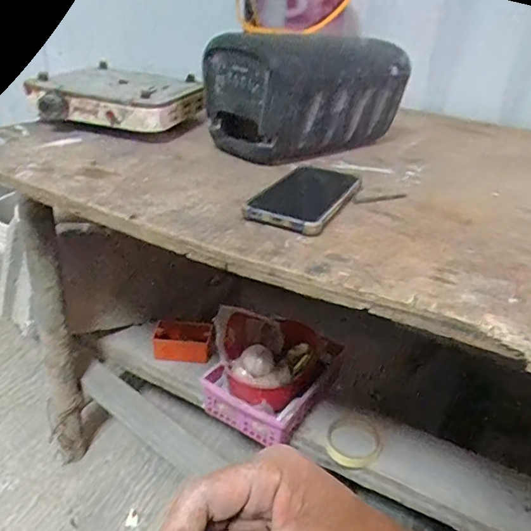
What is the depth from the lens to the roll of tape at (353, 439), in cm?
77.1
